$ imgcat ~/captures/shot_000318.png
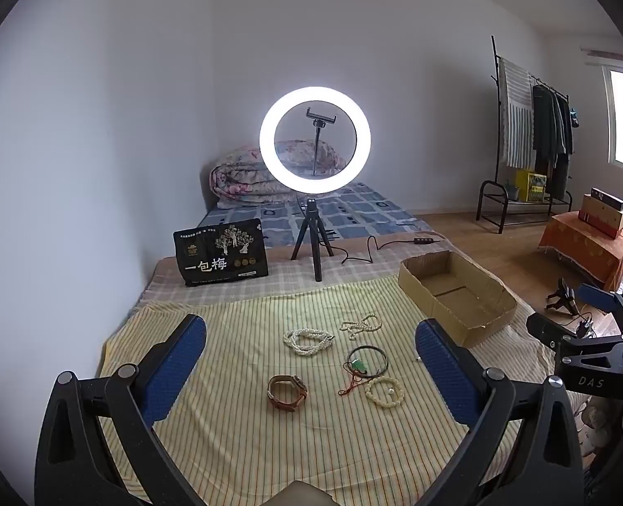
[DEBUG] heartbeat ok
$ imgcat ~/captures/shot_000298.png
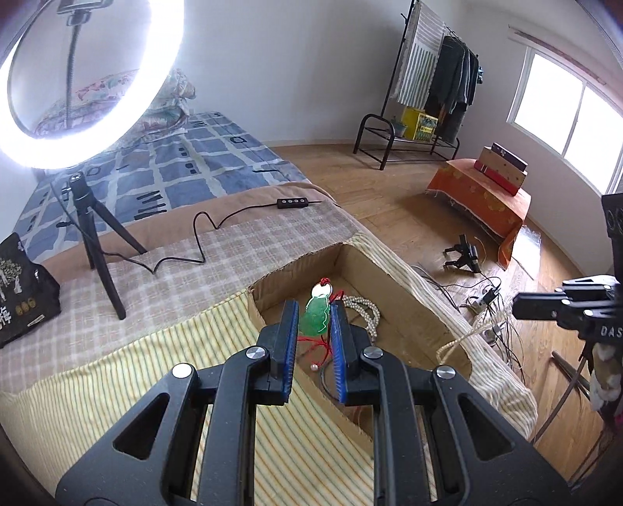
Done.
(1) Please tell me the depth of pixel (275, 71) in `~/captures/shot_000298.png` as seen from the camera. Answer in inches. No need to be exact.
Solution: 50 inches
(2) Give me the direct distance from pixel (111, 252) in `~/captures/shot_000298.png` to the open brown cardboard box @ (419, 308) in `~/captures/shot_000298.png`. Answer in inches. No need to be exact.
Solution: 20 inches
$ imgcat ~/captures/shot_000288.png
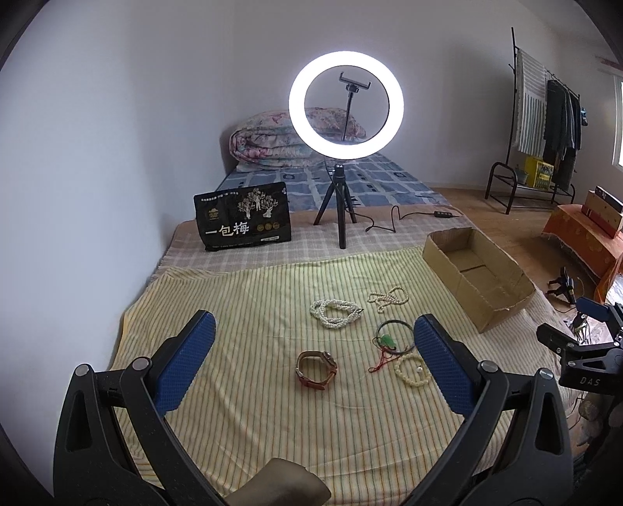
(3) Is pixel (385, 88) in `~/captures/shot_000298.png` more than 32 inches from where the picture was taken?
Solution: Yes
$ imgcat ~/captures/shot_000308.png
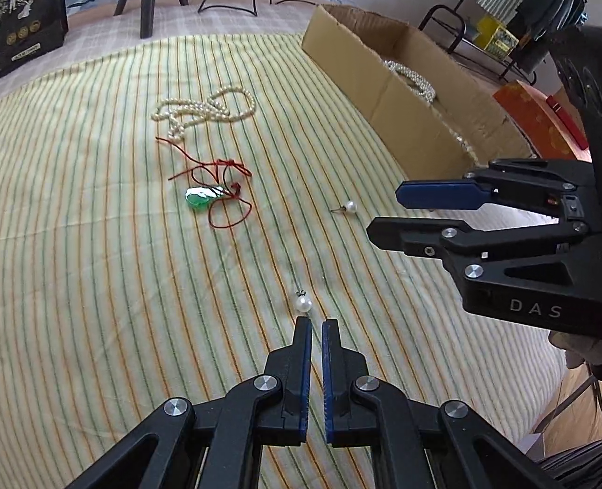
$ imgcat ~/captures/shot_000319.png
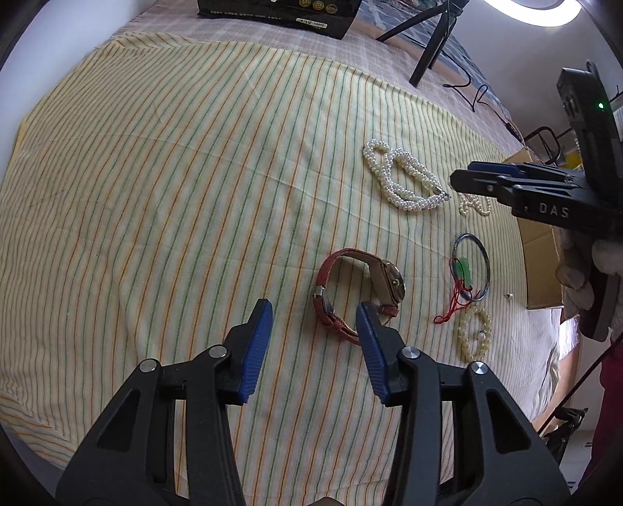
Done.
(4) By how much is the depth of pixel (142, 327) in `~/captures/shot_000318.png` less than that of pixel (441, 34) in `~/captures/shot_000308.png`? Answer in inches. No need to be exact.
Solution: 45 inches
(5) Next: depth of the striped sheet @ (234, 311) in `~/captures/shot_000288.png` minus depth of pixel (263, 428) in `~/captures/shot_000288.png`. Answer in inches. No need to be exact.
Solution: 7 inches
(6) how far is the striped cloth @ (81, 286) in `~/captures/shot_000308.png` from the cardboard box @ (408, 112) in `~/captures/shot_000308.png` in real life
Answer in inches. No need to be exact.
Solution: 10 inches
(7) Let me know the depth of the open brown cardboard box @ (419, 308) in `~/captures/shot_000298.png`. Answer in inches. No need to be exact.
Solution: 11 inches
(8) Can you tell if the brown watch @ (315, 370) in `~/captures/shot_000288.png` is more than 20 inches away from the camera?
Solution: No
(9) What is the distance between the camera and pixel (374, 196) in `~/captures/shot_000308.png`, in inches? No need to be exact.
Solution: 8 inches
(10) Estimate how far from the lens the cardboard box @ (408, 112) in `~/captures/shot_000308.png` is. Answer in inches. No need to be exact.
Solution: 8 inches
